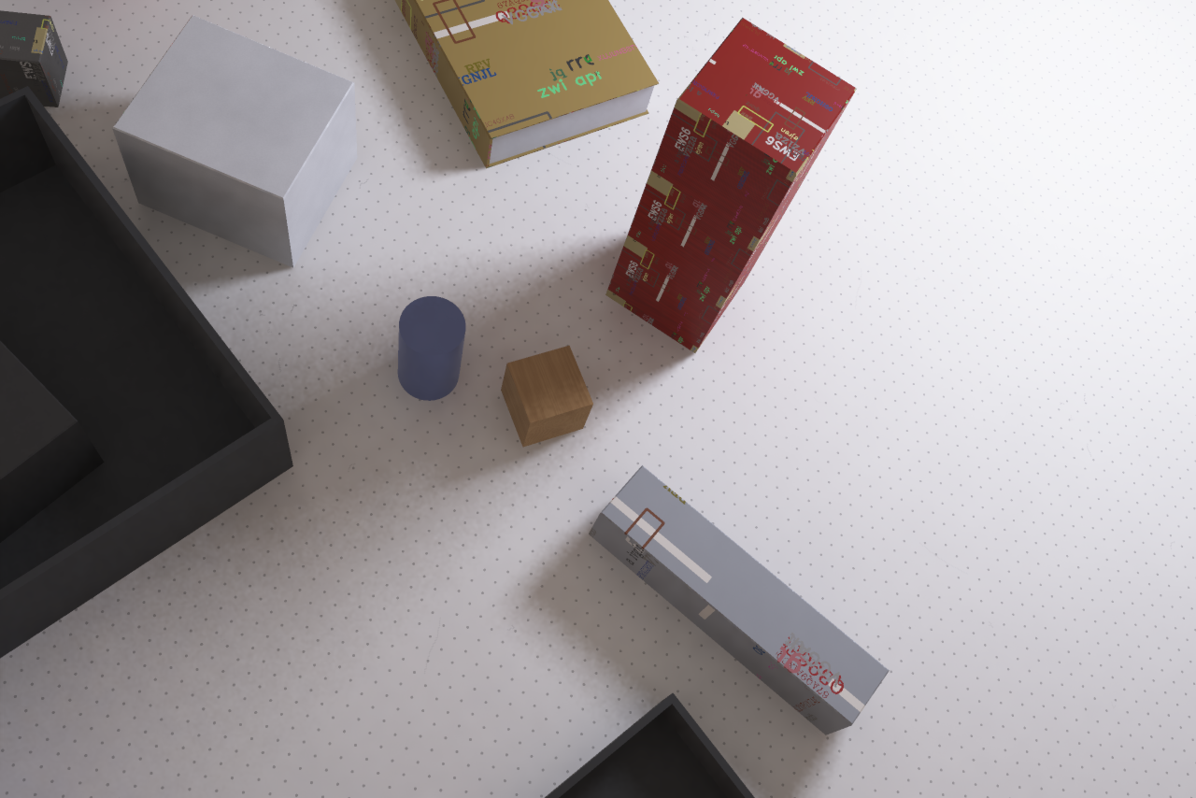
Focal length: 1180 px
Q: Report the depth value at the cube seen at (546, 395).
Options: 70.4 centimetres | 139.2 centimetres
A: 70.4 centimetres
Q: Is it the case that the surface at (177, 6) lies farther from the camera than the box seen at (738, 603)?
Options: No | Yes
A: Yes
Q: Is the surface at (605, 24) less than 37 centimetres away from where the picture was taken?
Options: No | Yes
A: No
